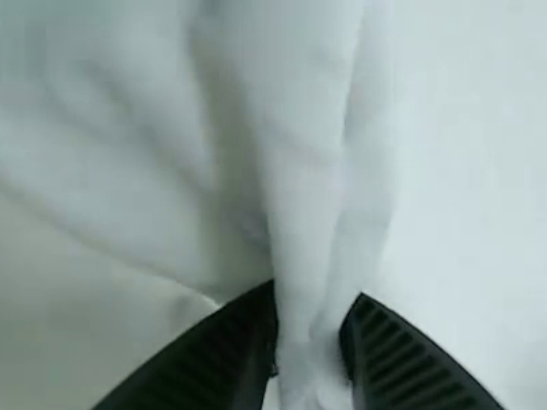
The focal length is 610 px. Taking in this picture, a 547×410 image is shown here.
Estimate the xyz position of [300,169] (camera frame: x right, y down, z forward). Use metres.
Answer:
(0.006, -0.008, 0.144)

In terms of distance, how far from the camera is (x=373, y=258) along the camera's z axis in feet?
0.491

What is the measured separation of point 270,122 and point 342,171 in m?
0.020

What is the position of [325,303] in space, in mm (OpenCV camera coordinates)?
(12, 23, 145)

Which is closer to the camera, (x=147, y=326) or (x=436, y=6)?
(x=436, y=6)

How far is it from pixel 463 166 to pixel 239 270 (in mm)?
61

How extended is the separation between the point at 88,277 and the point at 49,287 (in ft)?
0.036

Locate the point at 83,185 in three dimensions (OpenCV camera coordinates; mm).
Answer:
(-44, -5, 150)

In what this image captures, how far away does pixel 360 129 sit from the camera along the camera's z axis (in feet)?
0.463

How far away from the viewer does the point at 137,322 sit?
0.166 m

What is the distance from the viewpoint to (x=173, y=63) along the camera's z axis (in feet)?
0.460

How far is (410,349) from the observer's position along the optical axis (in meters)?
0.110

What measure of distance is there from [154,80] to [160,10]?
0.015 meters

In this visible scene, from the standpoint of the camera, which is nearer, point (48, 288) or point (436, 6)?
point (436, 6)

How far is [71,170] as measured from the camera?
0.149m

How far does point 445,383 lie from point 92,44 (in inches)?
4.01

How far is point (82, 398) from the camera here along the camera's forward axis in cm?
17.4

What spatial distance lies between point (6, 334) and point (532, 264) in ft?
0.459

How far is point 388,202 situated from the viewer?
0.480 feet

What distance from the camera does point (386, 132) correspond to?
141mm
